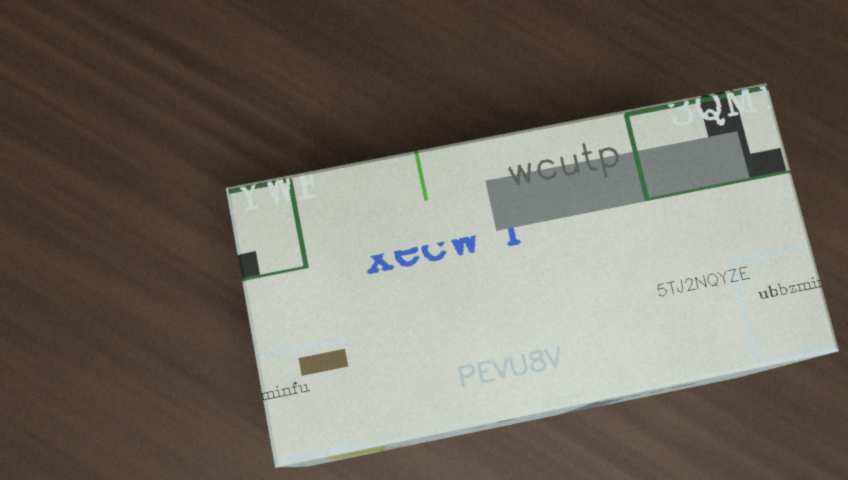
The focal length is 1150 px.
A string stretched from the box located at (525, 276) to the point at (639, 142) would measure 3.8 cm.
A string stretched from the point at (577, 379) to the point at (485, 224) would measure 3.8 cm.
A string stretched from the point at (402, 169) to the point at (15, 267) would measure 13.3 cm.
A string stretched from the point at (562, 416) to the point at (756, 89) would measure 10.8 cm.
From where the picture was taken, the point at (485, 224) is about 24.5 cm away.
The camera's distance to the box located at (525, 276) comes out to 24.3 cm.
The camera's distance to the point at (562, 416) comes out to 31.4 cm.
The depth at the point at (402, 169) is 24.7 cm.
